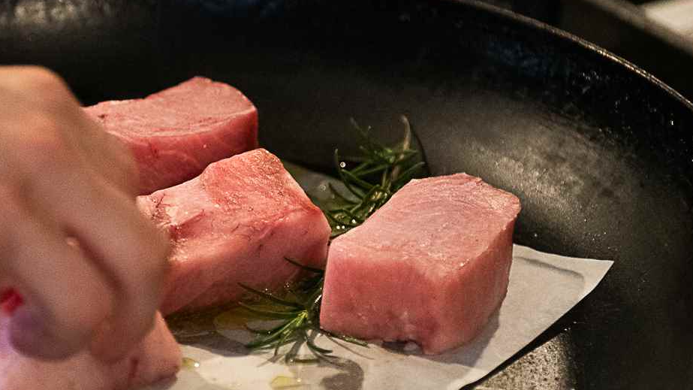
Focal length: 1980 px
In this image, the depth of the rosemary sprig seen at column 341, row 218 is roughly 0.563 metres.
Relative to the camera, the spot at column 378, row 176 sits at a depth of 0.576 metres.
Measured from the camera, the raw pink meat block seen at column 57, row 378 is 0.490 metres away.
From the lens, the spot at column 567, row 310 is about 0.521 metres away.
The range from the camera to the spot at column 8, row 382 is 0.485 metres.
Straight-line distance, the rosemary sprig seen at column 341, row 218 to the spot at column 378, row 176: 0.021 metres.
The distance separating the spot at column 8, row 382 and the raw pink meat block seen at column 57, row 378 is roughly 0.013 metres.
